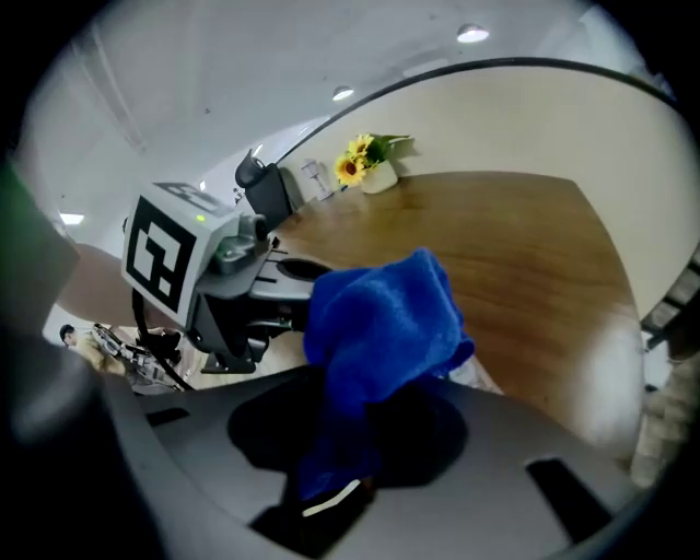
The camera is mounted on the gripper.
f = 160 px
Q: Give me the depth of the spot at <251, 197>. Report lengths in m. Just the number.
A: 1.004
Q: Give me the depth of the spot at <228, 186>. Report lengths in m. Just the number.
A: 3.346
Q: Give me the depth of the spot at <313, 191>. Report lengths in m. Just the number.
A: 0.817
